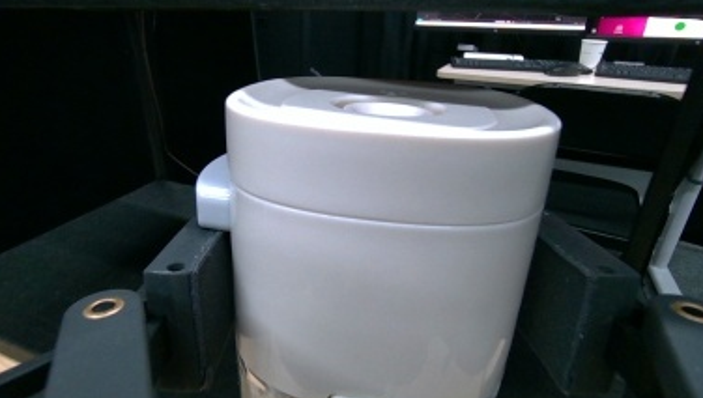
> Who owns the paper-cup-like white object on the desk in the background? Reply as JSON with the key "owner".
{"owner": "can't tell from the photo"}
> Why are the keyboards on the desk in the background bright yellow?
The keyboards aren't yellow; they are black or very dark.
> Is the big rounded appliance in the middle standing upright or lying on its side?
It is standing upright.
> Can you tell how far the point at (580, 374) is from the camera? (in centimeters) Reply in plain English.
The point at (580, 374) is at a depth of 7.4 centimetres.
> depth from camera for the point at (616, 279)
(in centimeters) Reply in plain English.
The camera sees the point at (616, 279) at a depth of 6.9 centimetres.
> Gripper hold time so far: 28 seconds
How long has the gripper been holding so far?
The gripper has been holding for 28 seconds so far.
